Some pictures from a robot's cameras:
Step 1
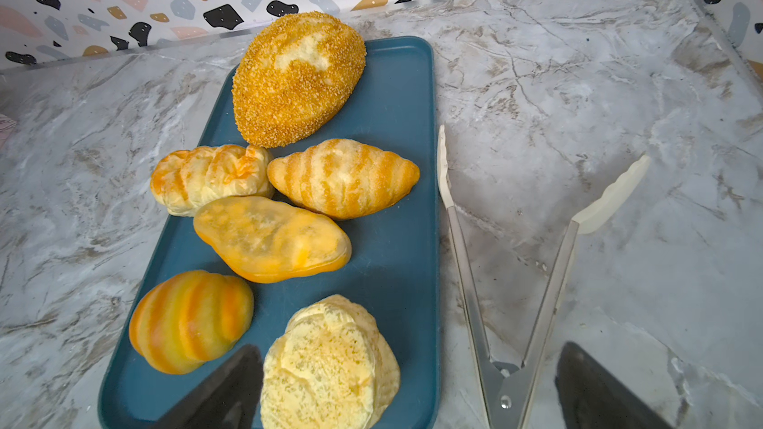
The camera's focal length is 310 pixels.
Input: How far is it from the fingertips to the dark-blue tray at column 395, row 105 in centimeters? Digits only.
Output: 27.7
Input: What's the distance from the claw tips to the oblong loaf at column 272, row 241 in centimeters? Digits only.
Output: 17.9
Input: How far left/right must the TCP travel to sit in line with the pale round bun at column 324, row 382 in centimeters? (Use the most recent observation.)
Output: 4.8 to the left
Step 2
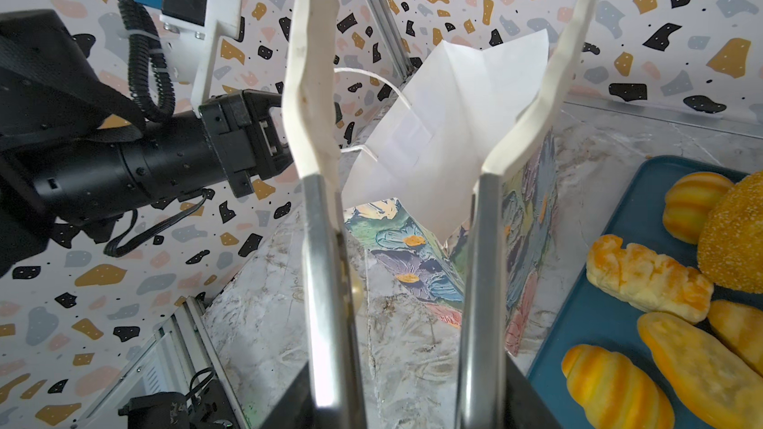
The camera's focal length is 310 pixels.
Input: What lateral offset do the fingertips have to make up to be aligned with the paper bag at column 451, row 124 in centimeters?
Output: 5.2 to the right
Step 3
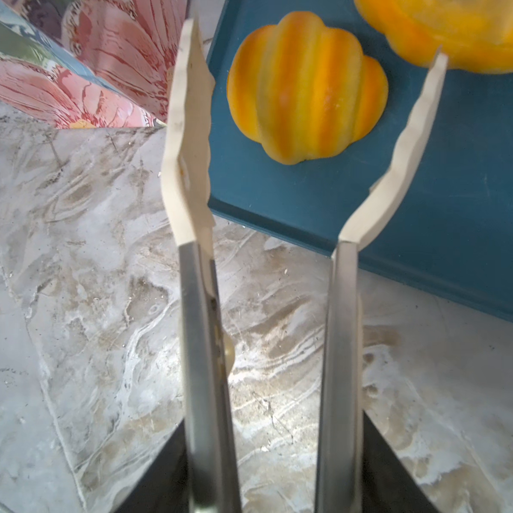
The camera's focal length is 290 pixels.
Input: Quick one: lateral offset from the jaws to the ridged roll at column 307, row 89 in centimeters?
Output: 1.7 to the right
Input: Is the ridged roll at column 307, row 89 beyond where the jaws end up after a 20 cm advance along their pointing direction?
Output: Nope
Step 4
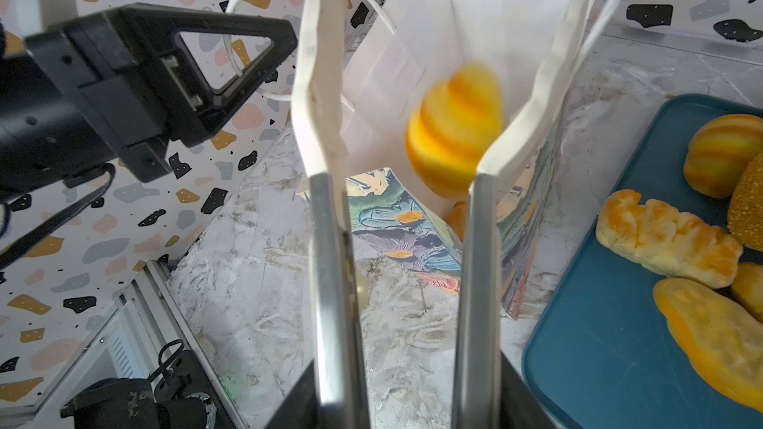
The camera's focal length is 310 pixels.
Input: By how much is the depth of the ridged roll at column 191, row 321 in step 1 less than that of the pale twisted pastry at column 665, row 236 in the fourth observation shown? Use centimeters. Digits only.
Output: 6.7
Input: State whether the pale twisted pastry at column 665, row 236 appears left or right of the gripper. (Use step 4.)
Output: right
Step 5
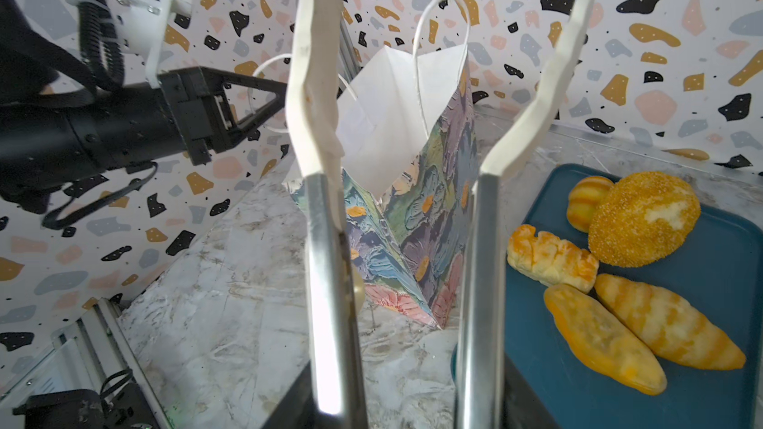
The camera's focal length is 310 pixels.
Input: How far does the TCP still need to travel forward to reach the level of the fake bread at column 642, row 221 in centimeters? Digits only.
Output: 24.3
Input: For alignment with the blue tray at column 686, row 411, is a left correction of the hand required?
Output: Nope
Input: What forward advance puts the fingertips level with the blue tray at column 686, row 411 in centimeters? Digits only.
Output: 11.8
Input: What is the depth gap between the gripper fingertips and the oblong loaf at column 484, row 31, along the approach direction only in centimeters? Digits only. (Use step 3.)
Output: 9.5
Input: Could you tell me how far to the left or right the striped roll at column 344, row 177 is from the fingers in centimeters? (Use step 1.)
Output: 5.1 to the left
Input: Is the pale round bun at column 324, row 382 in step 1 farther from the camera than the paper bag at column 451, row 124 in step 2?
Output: Nope
